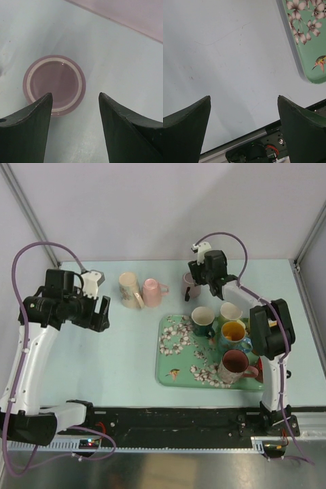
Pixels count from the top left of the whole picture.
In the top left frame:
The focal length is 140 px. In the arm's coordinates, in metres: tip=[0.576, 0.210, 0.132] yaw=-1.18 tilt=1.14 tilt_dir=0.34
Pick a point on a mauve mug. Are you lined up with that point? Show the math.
Mauve mug: pixel (54, 84)
Where the gripper would land if lowered straight down: (73, 98)
Error right in the image: about -0.024 m
Error up in the image: about 0.020 m
Image right, in the arm's axes = (cos(yaw), sin(yaw)) = (cos(-1.18), sin(-1.18)) = (0.381, -0.925)
Image up, in the arm's axes = (-sin(yaw), cos(yaw)) = (0.925, 0.381)
Move = error right * image right + error up * image up = -0.024 * (0.381, -0.925) + 0.020 * (0.925, 0.381) = (0.009, 0.030) m
Goal = tip + move = (0.576, 0.210) + (0.009, 0.030) = (0.585, 0.240) m
Length of the move = sqrt(0.009^2 + 0.030^2) = 0.031 m
Lined up (within 0.02 m)? 0.031 >= 0.02, so no
